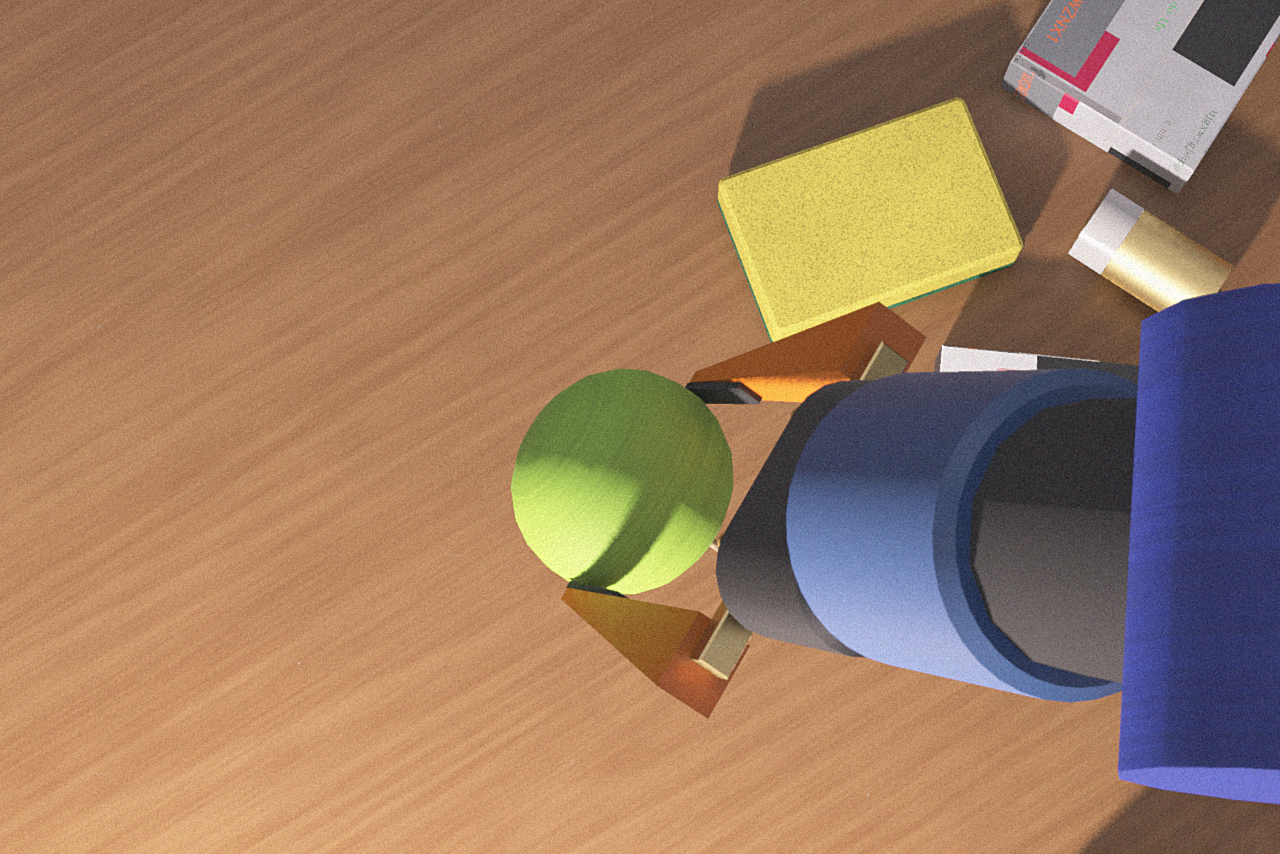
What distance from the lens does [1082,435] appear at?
38.7cm

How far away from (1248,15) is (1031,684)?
0.626 meters

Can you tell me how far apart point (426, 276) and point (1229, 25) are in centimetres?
36.2

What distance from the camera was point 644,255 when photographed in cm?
97.7

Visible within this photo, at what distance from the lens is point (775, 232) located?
951mm

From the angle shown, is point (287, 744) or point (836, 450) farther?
point (287, 744)

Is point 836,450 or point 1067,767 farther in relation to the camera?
point 1067,767

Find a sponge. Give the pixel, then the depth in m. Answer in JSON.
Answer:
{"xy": [869, 219], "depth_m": 0.952}

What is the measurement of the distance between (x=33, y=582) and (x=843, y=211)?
377mm

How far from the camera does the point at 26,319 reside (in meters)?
0.973

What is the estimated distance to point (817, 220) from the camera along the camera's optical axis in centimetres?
95.2

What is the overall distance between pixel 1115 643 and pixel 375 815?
23.60 inches

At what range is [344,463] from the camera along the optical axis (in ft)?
3.144

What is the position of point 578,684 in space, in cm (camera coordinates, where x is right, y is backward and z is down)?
(-2.6, -93.7, 10.7)

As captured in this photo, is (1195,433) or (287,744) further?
(287,744)

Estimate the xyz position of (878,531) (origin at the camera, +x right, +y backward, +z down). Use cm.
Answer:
(4.5, -42.4, 2.0)

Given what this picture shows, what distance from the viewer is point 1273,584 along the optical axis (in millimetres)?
321

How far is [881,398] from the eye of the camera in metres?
0.450
